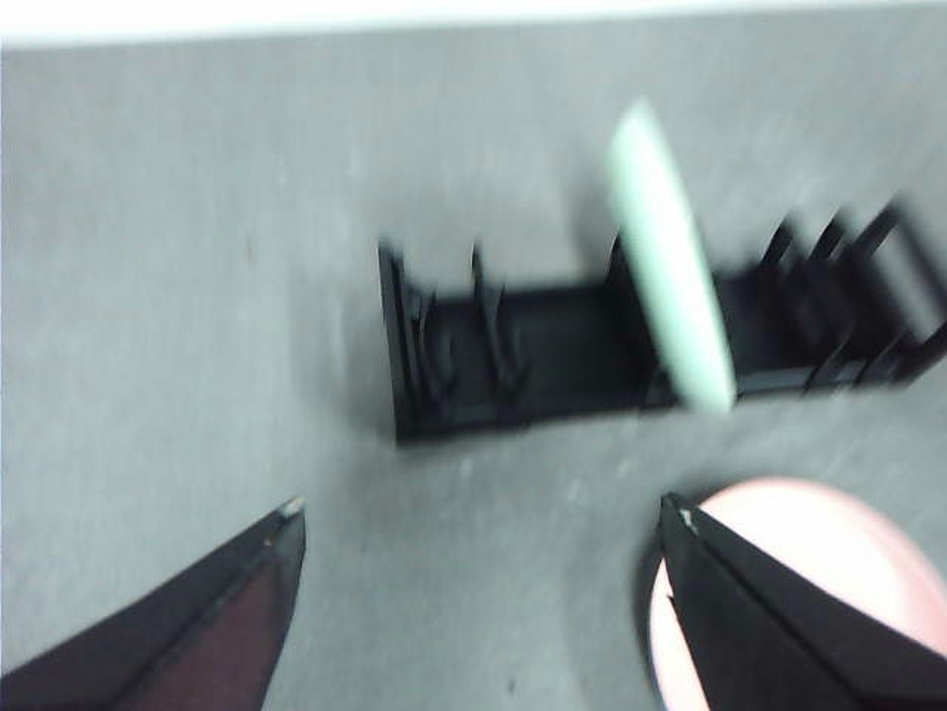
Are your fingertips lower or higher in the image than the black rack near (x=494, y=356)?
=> lower
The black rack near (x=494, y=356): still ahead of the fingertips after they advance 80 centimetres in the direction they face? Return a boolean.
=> false
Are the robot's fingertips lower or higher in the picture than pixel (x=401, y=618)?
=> higher
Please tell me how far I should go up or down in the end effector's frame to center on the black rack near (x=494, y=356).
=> 9.3 centimetres down
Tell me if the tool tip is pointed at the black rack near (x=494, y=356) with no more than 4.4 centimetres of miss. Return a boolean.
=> false
